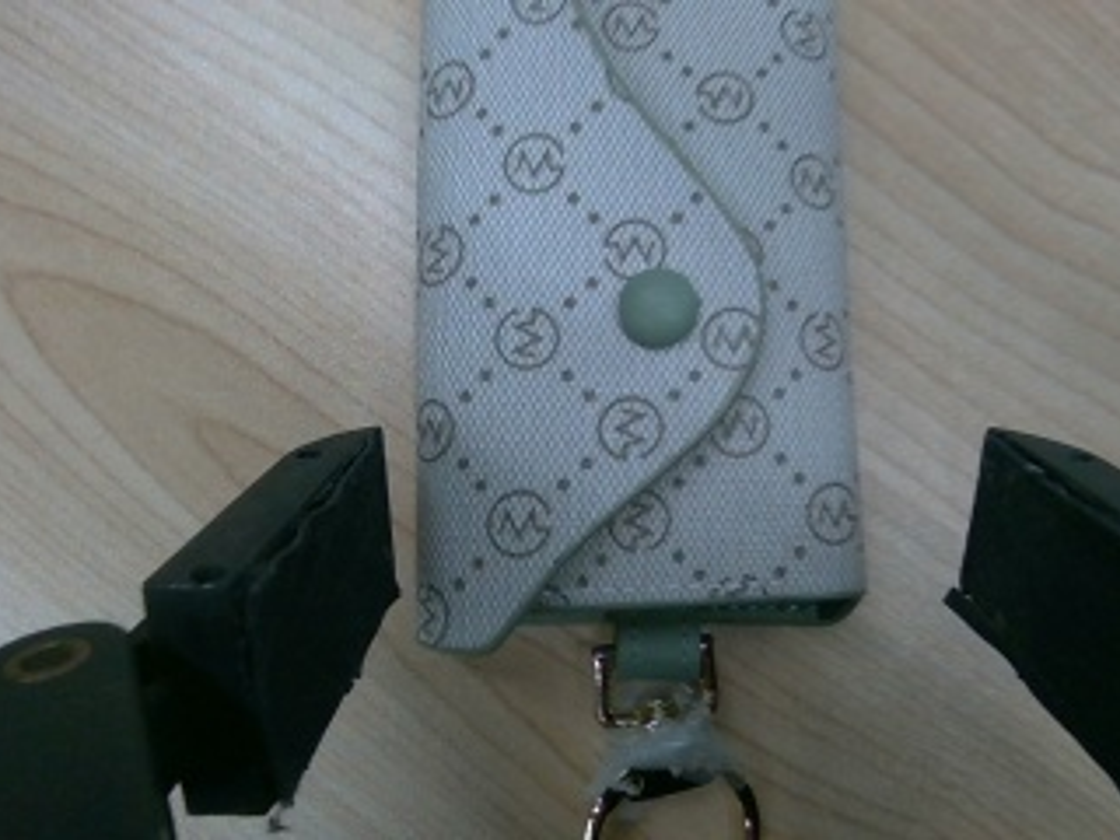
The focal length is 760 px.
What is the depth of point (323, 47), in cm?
12.7
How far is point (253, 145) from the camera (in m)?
0.125
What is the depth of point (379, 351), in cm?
12.3
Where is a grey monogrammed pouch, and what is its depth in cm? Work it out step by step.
Position in the image: (635, 484)
Edges: (418, 325), (845, 325)
Size in the image = 845 − 418 = 427 px
True size ≈ 5.8 cm
Distance from the camera = focal length × true size ÷ size in the image = 760 × 5.8 ÷ 427 = 10.3 cm
